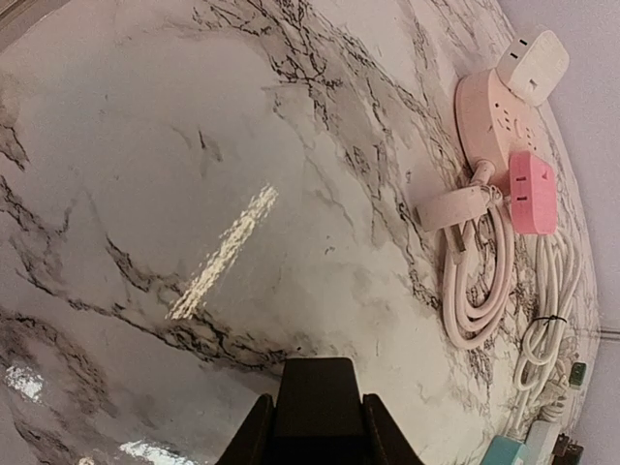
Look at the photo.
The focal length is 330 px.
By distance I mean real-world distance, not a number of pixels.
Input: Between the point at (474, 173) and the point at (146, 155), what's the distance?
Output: 207 mm.
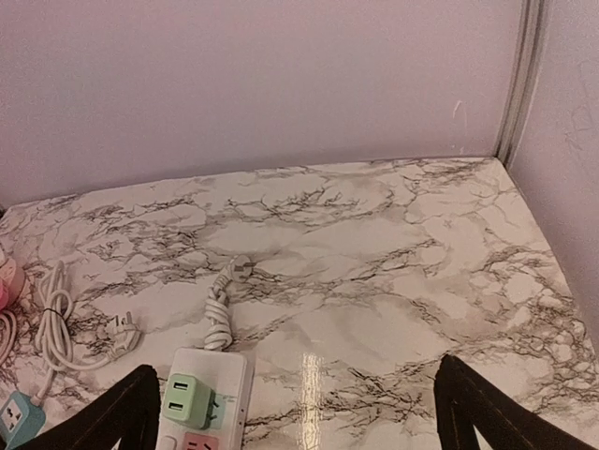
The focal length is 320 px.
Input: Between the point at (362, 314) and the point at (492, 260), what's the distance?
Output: 187 mm.
